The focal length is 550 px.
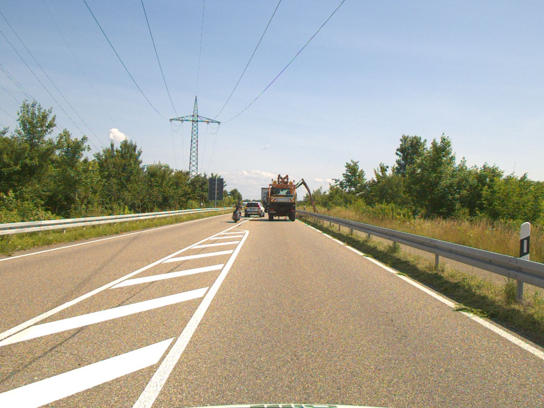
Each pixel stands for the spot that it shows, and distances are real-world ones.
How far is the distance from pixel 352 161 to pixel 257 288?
197ft

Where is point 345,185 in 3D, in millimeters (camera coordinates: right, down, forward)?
(9283, -2269, 69681)

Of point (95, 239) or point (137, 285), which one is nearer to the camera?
point (137, 285)

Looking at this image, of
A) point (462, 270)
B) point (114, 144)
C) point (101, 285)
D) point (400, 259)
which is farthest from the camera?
point (114, 144)

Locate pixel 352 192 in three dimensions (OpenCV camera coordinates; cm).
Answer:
(1019, -140, 6984)

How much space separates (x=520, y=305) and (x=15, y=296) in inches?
297

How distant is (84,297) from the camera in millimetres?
8918

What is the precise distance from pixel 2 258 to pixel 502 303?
1170cm

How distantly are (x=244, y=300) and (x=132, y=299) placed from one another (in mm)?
1736

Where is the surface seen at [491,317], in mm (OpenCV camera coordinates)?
(3006, 1475, 7572)

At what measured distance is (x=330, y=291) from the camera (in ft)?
31.4

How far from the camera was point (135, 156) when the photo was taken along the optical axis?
5522cm

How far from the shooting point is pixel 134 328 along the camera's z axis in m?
6.64

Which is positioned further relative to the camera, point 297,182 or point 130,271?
point 297,182

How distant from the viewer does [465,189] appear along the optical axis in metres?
40.0

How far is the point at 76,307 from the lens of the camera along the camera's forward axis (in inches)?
308

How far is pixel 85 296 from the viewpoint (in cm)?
866

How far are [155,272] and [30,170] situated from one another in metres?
19.4

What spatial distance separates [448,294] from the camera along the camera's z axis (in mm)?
9380

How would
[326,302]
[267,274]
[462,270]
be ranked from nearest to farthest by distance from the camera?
[326,302]
[267,274]
[462,270]

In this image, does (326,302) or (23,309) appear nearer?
(23,309)

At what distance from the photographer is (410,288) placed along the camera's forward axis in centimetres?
988

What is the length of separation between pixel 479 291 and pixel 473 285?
1.17ft
